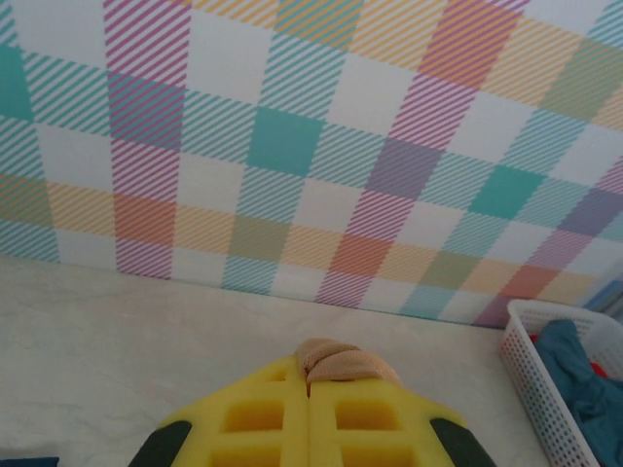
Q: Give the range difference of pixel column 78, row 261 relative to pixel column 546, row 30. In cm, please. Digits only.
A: 18.8
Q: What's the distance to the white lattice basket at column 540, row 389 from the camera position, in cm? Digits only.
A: 60.6
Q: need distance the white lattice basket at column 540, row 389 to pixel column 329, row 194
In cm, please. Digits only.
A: 46.2
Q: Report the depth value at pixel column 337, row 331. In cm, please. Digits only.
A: 67.5
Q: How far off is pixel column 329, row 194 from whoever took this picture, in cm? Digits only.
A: 56.4
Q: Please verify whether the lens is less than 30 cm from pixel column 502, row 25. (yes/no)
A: no
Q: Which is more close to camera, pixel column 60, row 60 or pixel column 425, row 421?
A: pixel column 425, row 421
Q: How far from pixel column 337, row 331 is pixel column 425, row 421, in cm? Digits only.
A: 63.0
